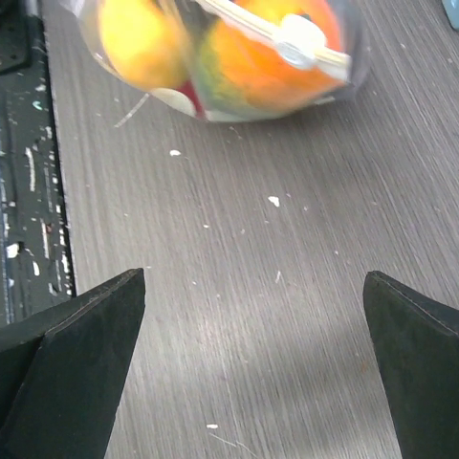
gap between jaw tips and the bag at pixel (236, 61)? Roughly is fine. 122 mm in a straight line.
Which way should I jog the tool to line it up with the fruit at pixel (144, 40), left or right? Left, that's it.
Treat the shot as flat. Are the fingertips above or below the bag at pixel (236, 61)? In the shot, the fingertips are below the bag at pixel (236, 61).
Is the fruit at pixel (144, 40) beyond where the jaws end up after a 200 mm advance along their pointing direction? No
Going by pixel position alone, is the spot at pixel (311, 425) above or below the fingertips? In the picture, the spot at pixel (311, 425) is below the fingertips.
